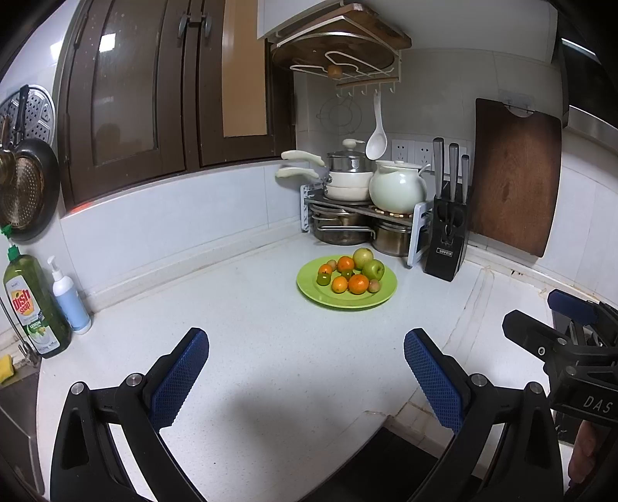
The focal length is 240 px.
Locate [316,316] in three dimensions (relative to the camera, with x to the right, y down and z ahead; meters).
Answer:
(0.018, 0.101, 0.434)

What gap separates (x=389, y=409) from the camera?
25.2 cm

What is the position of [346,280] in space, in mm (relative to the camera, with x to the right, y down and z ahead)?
(84, 39, 492)

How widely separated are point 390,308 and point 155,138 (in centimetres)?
70.2

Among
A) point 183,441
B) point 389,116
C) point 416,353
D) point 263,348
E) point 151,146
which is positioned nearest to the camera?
point 416,353

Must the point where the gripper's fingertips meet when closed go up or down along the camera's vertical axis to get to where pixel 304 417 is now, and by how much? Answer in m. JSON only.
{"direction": "down", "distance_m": 0.159}

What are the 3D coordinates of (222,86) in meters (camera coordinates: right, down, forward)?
(-0.251, -0.527, 0.534)

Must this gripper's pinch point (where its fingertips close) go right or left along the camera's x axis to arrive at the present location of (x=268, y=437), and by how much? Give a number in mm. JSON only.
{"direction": "left", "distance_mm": 45}

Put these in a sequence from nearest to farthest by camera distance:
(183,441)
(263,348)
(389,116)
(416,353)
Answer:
1. (416,353)
2. (183,441)
3. (263,348)
4. (389,116)

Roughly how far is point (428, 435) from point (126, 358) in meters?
0.488

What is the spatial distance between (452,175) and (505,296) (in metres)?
0.329

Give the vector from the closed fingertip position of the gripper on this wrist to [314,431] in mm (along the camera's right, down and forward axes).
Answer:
(10, 168, 103)

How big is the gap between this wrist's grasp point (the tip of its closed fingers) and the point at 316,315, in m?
0.313

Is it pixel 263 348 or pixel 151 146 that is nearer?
pixel 263 348

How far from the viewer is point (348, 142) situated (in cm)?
64.7

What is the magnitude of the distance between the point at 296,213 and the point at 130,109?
63.6 cm

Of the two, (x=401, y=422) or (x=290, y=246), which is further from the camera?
(x=290, y=246)

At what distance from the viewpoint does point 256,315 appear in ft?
1.438

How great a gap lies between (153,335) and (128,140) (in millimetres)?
485

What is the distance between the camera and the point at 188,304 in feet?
1.536

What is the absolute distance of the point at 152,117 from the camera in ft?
1.445

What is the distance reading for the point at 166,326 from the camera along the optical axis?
1.304 feet

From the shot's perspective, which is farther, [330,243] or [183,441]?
[330,243]

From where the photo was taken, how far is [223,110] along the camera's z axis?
0.573m

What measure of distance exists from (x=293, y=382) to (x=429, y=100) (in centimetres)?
78.9

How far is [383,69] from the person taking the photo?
0.481 m

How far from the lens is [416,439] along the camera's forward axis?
212 millimetres
